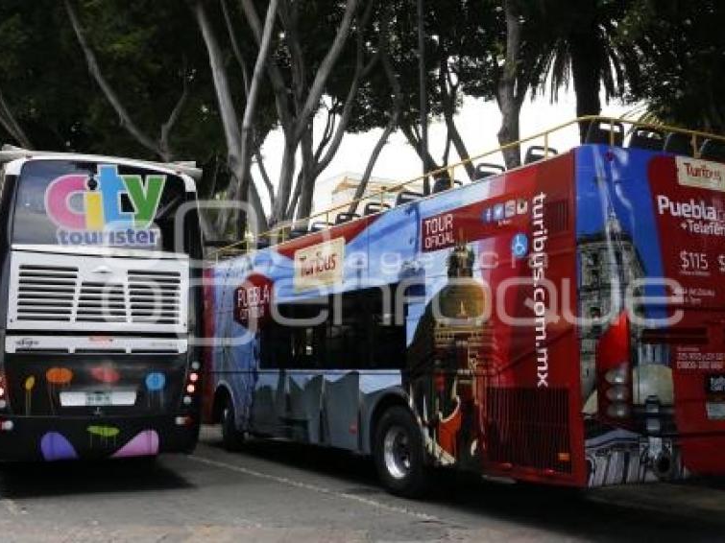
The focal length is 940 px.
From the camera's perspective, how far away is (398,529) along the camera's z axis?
324 inches

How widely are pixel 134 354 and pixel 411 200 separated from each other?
3439mm

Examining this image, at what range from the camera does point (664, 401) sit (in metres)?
7.61

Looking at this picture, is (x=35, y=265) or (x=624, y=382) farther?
(x=35, y=265)

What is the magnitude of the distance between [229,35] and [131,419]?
11.2m

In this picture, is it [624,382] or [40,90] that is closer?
[624,382]

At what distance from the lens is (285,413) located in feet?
40.5

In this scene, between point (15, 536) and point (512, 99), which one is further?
point (512, 99)

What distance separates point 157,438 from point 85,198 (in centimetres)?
275

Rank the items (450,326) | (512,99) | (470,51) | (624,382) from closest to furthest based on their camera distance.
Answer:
(624,382), (450,326), (512,99), (470,51)

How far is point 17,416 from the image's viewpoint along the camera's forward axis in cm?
966

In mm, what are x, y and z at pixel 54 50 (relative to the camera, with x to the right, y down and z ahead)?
(-6661, -4783, 20463)

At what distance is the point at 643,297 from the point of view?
25.0 feet

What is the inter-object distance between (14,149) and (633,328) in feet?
22.8

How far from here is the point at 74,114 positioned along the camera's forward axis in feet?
76.5

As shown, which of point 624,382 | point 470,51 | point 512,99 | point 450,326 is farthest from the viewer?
point 470,51

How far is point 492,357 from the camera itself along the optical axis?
335 inches

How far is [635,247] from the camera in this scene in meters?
7.66

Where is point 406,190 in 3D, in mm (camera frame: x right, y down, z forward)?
(487, -894, 10394)

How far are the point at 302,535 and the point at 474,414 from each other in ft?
6.43

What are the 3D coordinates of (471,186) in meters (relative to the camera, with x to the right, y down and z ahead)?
(1.04, -0.81, 8.99)

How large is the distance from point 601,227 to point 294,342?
550 cm

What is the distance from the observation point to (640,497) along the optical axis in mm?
10156
